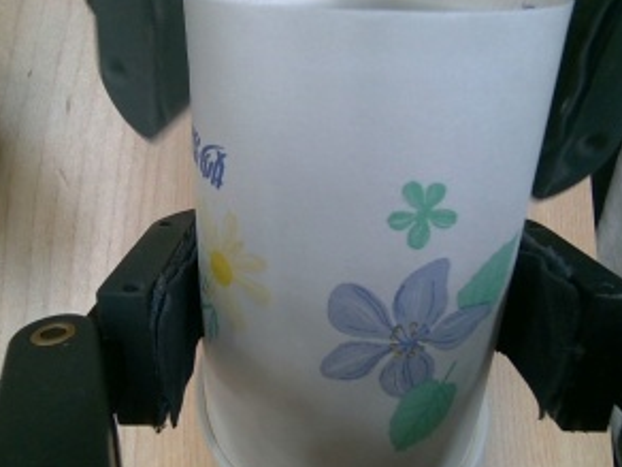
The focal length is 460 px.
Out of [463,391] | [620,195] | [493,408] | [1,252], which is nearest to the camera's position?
[463,391]

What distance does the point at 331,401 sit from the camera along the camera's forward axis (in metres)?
0.062

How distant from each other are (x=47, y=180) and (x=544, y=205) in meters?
0.190

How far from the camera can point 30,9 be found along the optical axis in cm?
16.2

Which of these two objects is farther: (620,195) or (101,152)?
(620,195)

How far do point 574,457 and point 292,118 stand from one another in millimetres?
191

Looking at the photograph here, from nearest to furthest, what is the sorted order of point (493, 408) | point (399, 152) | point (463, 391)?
point (399, 152) < point (463, 391) < point (493, 408)

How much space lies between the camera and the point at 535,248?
0.242 feet

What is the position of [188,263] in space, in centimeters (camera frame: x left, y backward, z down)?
(2.0, -7.4, 0.5)

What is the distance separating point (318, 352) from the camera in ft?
0.194

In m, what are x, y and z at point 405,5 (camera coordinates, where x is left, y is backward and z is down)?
(-0.016, -0.079, -0.039)

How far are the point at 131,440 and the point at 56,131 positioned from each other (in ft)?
0.354

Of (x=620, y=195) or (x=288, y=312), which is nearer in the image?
(x=288, y=312)

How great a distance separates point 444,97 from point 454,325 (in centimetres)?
3.0

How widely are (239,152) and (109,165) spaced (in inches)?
4.88

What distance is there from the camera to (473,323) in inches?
2.48

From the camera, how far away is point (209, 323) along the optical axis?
0.234ft

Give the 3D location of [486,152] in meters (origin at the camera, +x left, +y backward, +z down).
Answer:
(-0.019, -0.052, -0.009)

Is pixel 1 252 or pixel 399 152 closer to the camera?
pixel 399 152

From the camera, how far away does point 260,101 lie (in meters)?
0.049

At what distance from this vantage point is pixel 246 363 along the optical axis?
2.59 inches

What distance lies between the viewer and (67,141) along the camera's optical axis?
0.517ft

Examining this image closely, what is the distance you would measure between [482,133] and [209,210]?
0.114 feet
